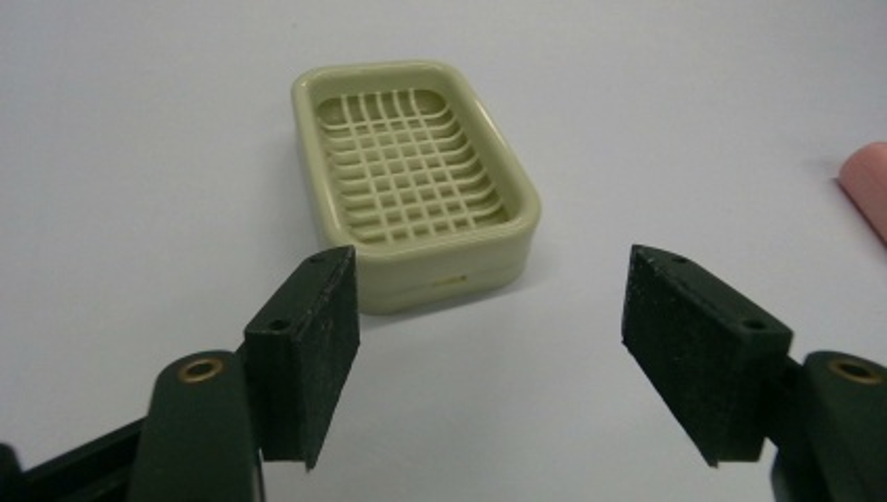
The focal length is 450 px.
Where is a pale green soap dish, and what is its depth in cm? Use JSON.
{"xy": [425, 197], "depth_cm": 19.9}
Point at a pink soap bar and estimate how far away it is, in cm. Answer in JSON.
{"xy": [862, 172], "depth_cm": 24.1}
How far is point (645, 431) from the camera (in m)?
0.157
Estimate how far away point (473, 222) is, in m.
0.189
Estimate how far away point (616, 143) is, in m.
0.260
